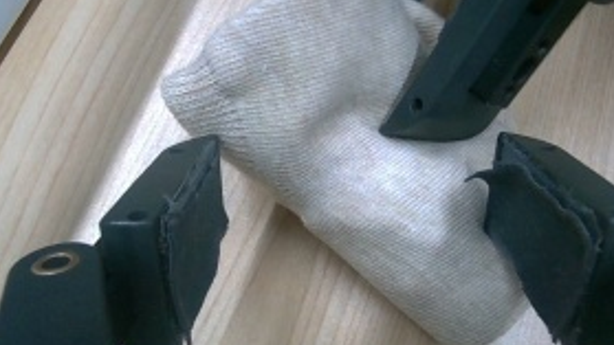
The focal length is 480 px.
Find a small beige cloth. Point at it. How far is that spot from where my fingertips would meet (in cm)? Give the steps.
Where the fingertips would meet: at (344, 159), depth ≈ 10.8 cm
Small beige cloth: at (289, 86), depth ≈ 9.5 cm
Ahead = object depth − fingertip depth = 9.5 − 10.8 = -1.3 cm
Right of the fingertips ≈ -1.2 cm
Down from the fingertips ≈ -1.4 cm
Total distance = √(ahead² + right² + down²) = √((-1.3)² + (-1.2)² + (-1.4)²) = 2.3 cm
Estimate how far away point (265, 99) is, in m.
0.09
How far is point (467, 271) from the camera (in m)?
0.10
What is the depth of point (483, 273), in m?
0.10
